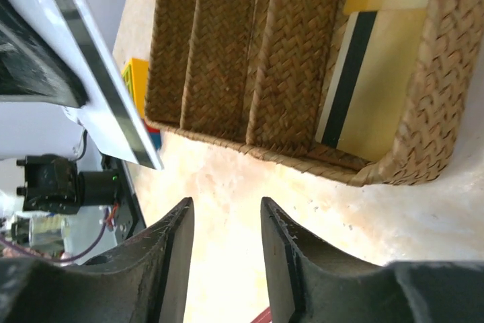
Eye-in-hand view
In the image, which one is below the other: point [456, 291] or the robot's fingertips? Point [456, 291].
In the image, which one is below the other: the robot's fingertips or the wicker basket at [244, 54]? The robot's fingertips.
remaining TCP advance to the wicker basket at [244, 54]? 16.0 cm.
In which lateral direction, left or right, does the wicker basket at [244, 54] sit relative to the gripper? Right.
